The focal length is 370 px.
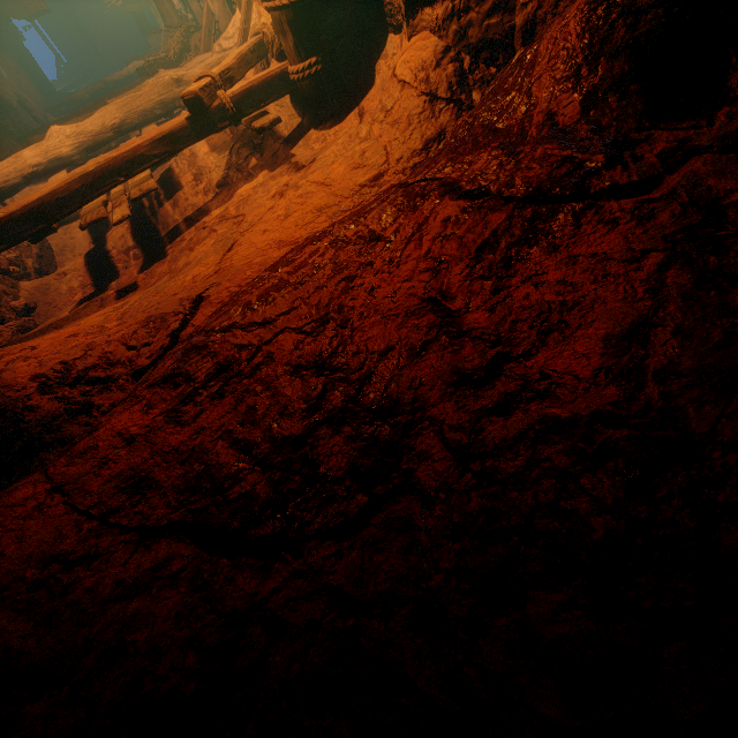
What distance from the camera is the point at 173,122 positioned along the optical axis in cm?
332

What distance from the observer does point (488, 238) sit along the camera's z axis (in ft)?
5.29

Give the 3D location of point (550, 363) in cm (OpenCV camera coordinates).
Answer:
(60, -2, 122)

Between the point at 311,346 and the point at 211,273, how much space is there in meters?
1.33

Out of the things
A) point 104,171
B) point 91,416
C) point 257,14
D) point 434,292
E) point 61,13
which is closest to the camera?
point 434,292

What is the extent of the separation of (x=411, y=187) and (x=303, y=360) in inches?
51.5

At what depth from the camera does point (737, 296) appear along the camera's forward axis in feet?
3.70

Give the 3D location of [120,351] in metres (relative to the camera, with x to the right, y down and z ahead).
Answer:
(-1.39, -0.10, 2.06)

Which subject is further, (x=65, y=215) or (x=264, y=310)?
(x=65, y=215)

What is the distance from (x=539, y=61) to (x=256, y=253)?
1949mm

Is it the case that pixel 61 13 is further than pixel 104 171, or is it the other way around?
pixel 61 13

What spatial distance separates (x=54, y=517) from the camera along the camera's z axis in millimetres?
1255

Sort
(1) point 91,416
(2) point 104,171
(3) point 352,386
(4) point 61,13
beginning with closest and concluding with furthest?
(3) point 352,386 < (1) point 91,416 < (2) point 104,171 < (4) point 61,13

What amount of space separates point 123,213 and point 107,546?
9.30ft

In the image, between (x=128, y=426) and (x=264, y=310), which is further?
(x=264, y=310)

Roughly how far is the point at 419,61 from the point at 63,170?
5.11 metres

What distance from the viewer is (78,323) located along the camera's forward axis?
2.80 metres

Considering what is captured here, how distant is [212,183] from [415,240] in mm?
3367

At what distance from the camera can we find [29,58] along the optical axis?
13.0 m

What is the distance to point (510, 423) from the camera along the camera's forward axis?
1184 millimetres

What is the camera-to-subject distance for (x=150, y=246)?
4133mm

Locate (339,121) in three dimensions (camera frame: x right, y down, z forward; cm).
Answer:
(-29, -242, 361)

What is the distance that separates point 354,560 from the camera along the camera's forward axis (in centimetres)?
116
